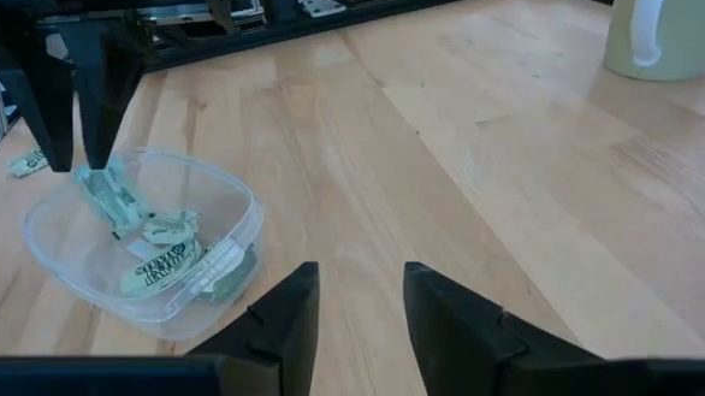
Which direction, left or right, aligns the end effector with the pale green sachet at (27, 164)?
left

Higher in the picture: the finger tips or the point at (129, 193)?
the point at (129, 193)

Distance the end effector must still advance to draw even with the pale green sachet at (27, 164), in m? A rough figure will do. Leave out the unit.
0.27

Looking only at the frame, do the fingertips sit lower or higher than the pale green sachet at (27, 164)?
lower

